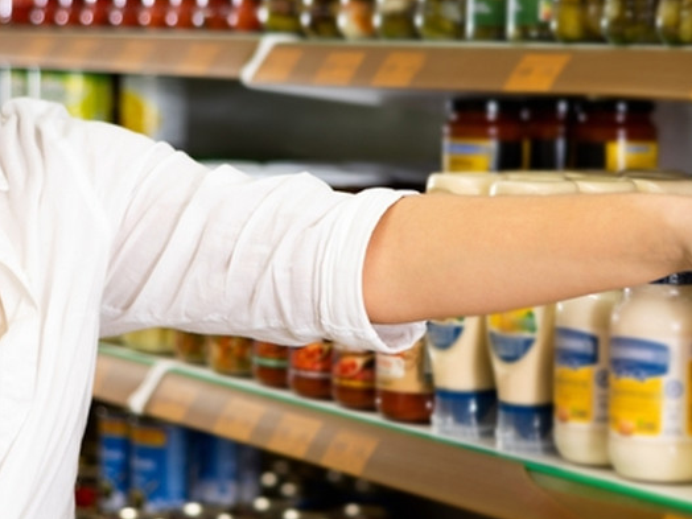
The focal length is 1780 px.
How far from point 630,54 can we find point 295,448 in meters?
0.73

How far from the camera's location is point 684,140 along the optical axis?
2608 mm

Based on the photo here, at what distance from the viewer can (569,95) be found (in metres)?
2.46

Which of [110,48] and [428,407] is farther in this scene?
[110,48]

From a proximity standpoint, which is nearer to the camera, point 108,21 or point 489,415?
point 489,415

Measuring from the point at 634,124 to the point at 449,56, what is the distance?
10.3 inches

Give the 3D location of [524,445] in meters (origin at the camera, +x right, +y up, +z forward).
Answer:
(0.20, -0.21, 2.02)

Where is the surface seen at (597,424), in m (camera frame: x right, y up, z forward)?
(0.26, -0.17, 1.90)

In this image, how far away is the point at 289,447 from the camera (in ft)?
7.80

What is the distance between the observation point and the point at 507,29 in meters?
2.18

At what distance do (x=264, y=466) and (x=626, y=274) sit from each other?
1899 millimetres

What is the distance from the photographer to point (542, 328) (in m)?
2.00

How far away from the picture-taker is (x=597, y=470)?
6.25ft

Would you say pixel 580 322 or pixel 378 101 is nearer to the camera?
pixel 580 322

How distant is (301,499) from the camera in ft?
9.92

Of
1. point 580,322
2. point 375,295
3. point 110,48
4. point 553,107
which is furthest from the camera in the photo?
point 110,48

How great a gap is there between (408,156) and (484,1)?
3.37 ft

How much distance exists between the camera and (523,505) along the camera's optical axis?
1958 mm

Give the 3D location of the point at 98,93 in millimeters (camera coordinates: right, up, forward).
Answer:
(-439, 295, 3125)

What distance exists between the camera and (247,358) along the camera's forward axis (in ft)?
8.72

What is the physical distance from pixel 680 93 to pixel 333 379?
0.71 meters

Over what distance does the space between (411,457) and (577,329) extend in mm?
344

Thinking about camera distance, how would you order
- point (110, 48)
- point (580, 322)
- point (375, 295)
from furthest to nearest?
point (110, 48) > point (580, 322) > point (375, 295)
